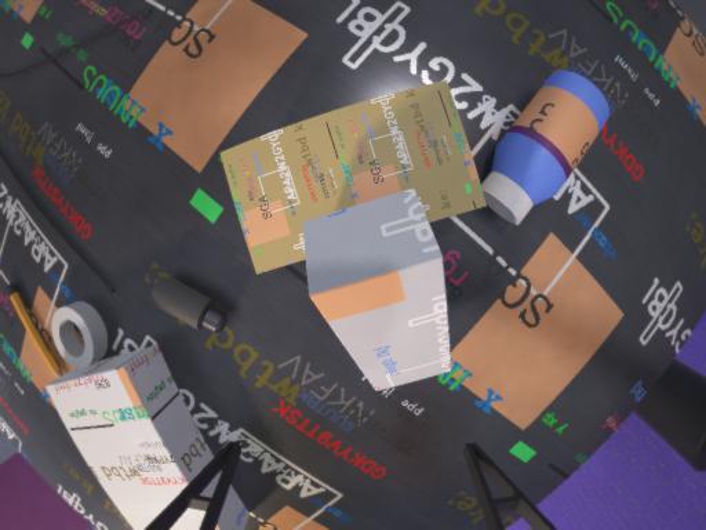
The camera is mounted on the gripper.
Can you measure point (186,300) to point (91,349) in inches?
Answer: About 4 in
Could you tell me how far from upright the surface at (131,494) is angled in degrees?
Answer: About 90 degrees
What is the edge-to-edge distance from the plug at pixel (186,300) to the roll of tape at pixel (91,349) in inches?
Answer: About 3 in
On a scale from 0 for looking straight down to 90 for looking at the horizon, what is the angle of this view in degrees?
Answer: About 10 degrees
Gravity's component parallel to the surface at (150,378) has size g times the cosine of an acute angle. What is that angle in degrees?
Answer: About 0 degrees
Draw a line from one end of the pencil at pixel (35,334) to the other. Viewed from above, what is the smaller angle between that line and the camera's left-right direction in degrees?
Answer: About 54 degrees
